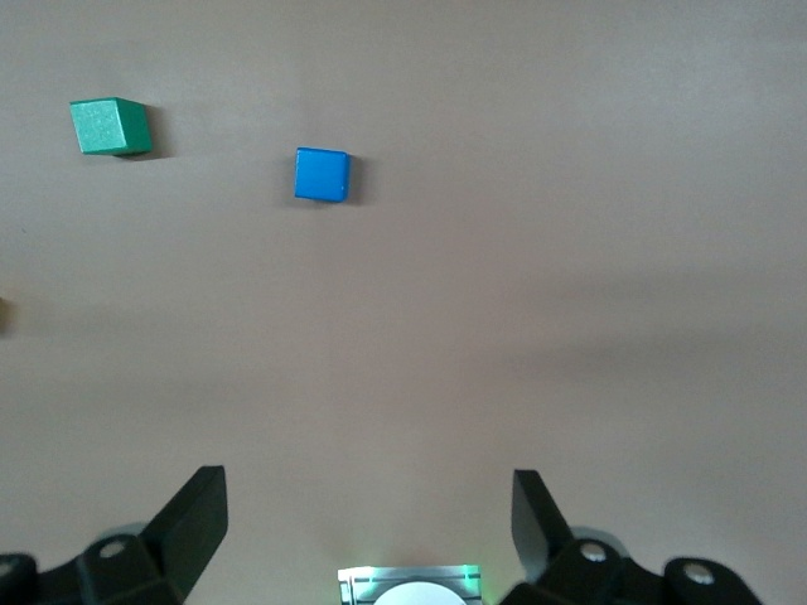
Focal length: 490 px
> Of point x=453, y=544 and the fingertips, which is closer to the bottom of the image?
point x=453, y=544
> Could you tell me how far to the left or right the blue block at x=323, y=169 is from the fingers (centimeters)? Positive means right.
-6.9
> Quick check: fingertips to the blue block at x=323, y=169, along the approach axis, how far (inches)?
13.6
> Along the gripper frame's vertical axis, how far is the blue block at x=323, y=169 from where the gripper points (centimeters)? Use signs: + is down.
-15.6
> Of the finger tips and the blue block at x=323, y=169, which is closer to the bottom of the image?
the finger tips
